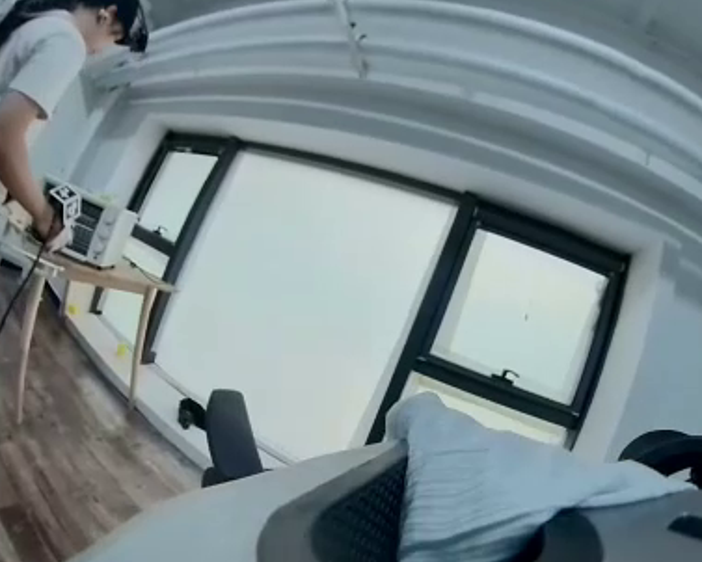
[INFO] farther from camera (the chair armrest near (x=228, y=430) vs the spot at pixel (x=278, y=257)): The spot at pixel (x=278, y=257).
